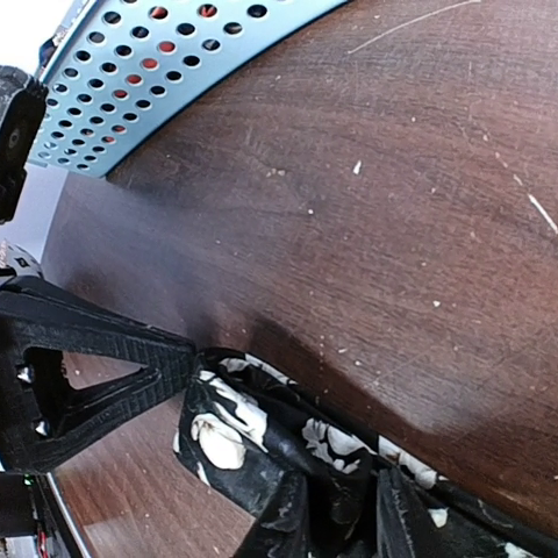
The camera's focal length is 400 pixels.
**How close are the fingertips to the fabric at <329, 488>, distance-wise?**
0.8 cm.

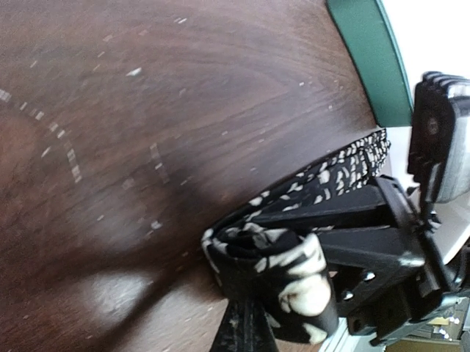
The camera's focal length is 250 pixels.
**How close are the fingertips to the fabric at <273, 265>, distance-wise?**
3.2 cm.

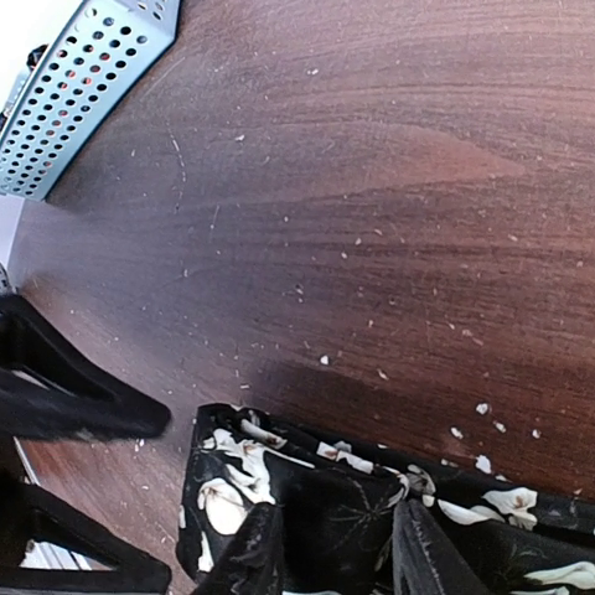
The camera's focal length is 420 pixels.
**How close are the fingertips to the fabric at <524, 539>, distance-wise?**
4.5 cm.

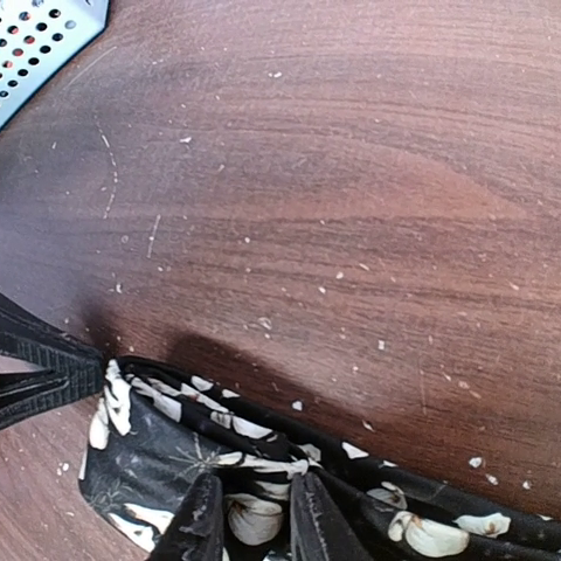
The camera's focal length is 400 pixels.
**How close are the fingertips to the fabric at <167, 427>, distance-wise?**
2.8 cm.

